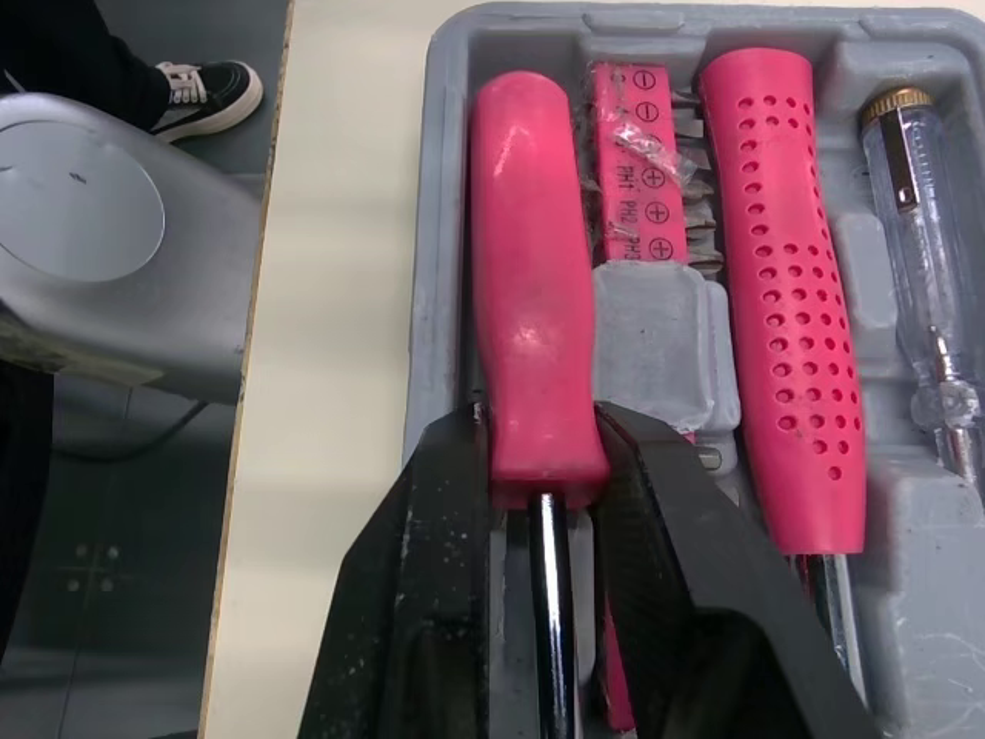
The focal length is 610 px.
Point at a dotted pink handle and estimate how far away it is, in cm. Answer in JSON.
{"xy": [768, 310], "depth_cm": 11.0}
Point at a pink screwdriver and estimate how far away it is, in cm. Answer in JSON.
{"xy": [530, 310], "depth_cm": 9.7}
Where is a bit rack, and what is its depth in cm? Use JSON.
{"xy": [641, 139], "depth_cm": 11.9}
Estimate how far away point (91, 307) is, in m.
0.20
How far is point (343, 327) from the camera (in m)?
0.13
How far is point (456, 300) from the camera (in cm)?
11.1
